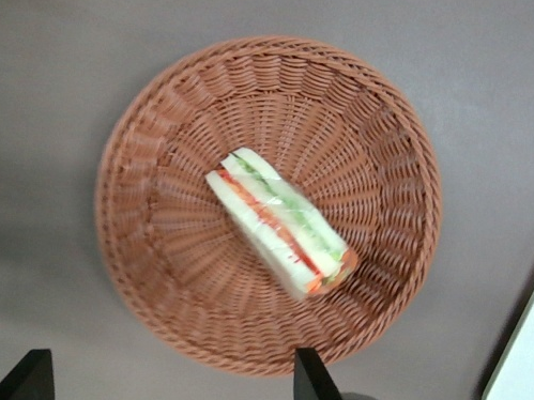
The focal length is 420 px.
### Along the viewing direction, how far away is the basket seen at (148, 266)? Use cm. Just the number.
39.1

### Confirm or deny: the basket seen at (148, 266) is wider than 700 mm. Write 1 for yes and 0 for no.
0

